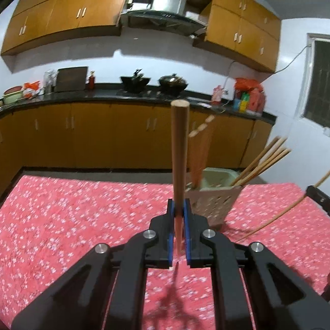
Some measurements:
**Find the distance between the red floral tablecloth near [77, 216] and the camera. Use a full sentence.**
The red floral tablecloth near [77, 216] appears at a camera distance of 31.9 centimeters.

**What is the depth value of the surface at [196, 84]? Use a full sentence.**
The estimated depth of the surface at [196, 84] from the camera is 175.2 centimeters.

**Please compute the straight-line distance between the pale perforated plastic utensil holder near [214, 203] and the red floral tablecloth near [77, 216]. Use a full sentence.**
The distance separating the pale perforated plastic utensil holder near [214, 203] and the red floral tablecloth near [77, 216] is roughly 31.3 centimeters.

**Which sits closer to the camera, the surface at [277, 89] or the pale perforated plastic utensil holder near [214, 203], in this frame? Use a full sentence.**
Of the surface at [277, 89] and the pale perforated plastic utensil holder near [214, 203], the one in front from the camera's view is the pale perforated plastic utensil holder near [214, 203].

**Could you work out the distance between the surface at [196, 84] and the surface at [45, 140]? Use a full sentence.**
Taking depth into account, the surface at [196, 84] and the surface at [45, 140] are 183.3 centimeters apart.

